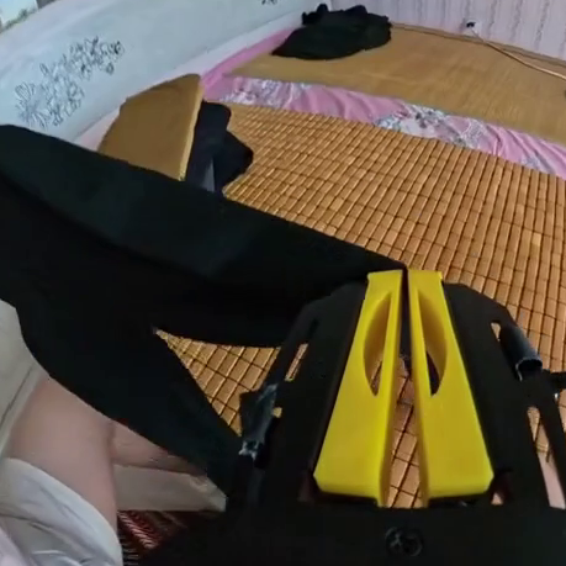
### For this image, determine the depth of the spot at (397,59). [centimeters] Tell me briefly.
The depth of the spot at (397,59) is 125.7 centimeters.

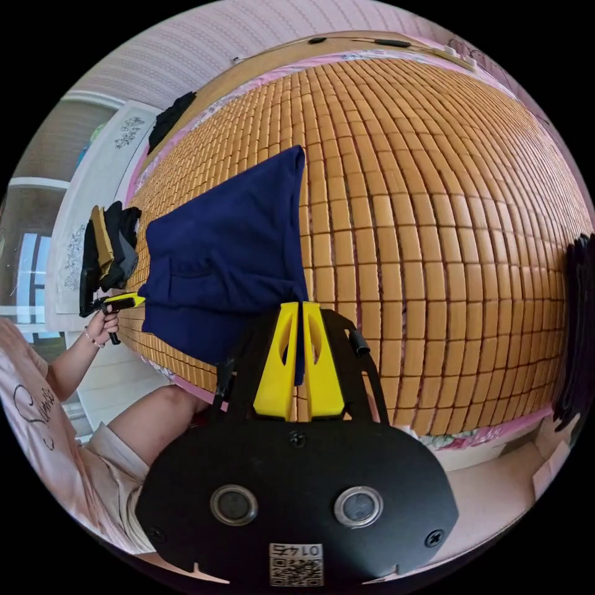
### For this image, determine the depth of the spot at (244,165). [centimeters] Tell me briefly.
The depth of the spot at (244,165) is 27.6 centimeters.

